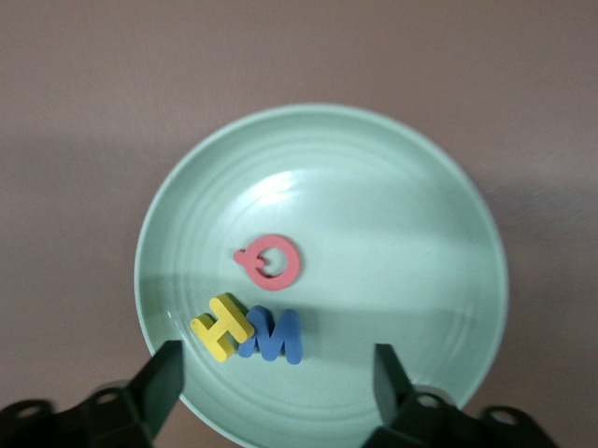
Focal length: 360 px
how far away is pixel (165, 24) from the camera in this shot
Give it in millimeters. 210 millimeters
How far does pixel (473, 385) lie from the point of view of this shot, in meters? 0.189 meters
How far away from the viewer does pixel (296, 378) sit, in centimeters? 22.3 centimeters
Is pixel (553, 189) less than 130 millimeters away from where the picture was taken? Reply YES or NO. NO
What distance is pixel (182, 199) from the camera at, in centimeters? 20.4 centimeters
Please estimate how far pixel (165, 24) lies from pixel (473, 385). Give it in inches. 10.4 inches
